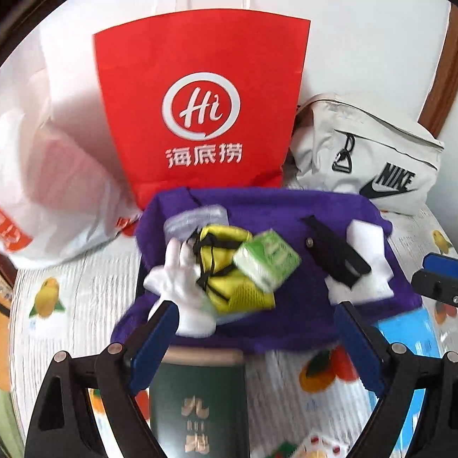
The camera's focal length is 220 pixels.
From the camera's viewpoint, the closer of the red paper bag @ [200, 90] and the purple towel @ [300, 323] is the red paper bag.
From the image, the width of the green tissue pack @ [267, 260] is estimated at 5.4 cm.
In the real scene, the green tissue pack @ [267, 260] and the purple towel @ [300, 323] are separated by 8.4 cm, point to point.
The camera sees the green tissue pack @ [267, 260] at a depth of 21.6 cm.
